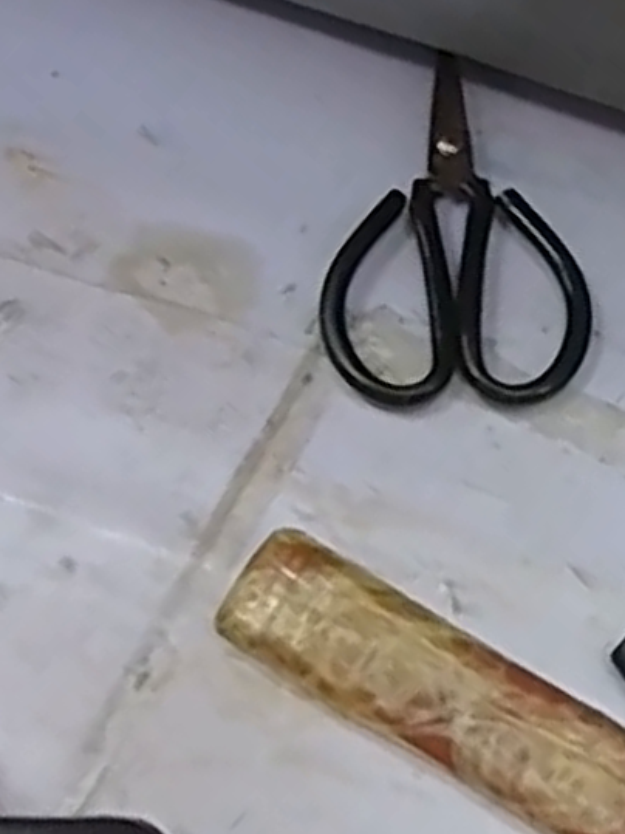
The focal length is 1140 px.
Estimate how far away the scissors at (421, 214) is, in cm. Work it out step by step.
Edges: (441, 52), (441, 393)
Physical span across the view ≈ 13.5 cm
Span in the image = 393 - 52 = 341 px
Depth = focal length × physical span / span in the image = 1140 × 13.5 / 341 = 45.1 cm
